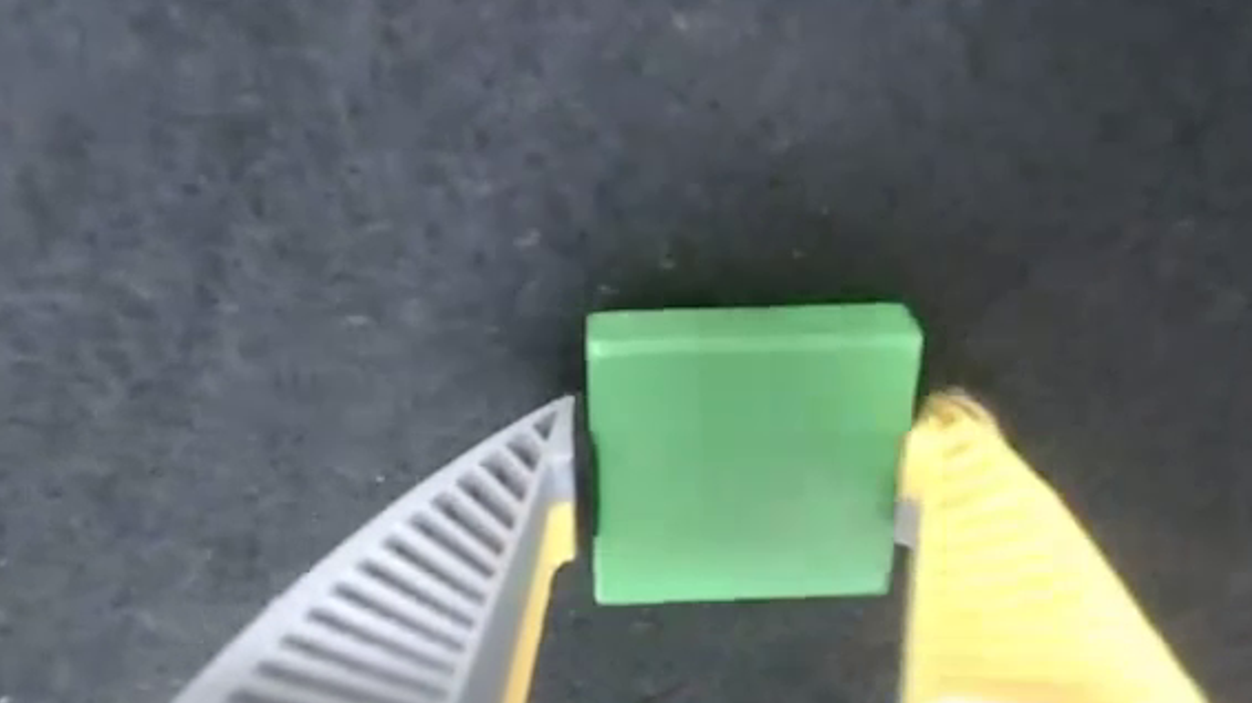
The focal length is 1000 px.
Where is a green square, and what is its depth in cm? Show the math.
Position in the image: (753, 500)
Endpoints: (593, 459), (900, 448)
Span in pixels = sqrt((900 - 593)**2 + (459 - 448)**2) = 307 px
True span ~ 3.3 cm
Depth = focal length * true span / span in pixels = 1000 * 3.3 / 307 = 10.7 cm
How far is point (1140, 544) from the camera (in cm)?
12.3
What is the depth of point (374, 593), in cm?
9.1
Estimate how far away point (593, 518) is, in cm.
11.5
